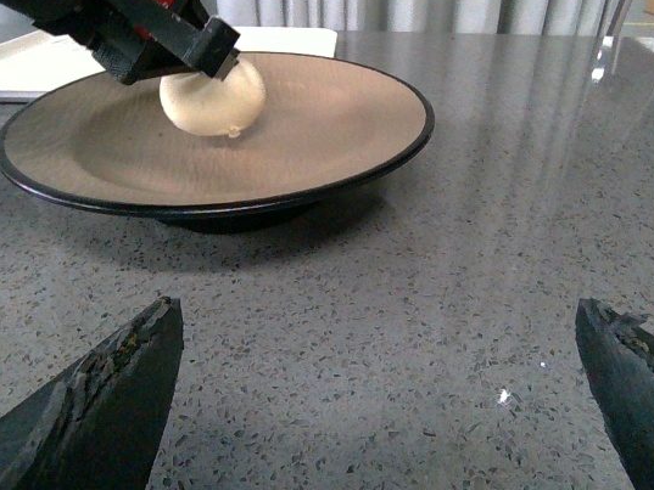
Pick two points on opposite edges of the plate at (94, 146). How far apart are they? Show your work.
Actual span ≈ 20.6 cm
Edge pixels: (1, 168), (432, 109)
Span in the image = √((432 − 1)² + (168 − 109)²) = 435 px
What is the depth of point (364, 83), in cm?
32.1
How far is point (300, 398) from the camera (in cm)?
16.1
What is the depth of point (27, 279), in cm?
21.6
